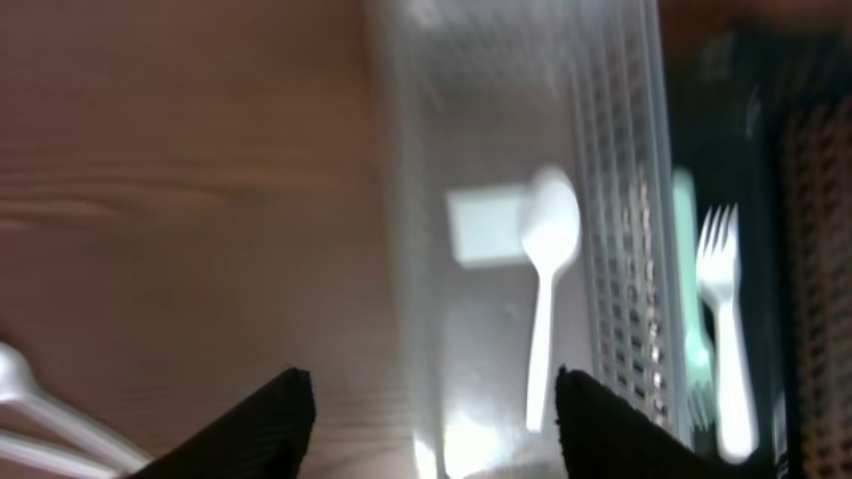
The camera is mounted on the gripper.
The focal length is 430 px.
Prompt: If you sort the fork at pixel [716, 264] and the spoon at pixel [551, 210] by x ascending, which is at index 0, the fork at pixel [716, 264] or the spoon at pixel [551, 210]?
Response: The spoon.

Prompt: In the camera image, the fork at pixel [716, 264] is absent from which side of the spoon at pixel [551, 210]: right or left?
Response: Left.

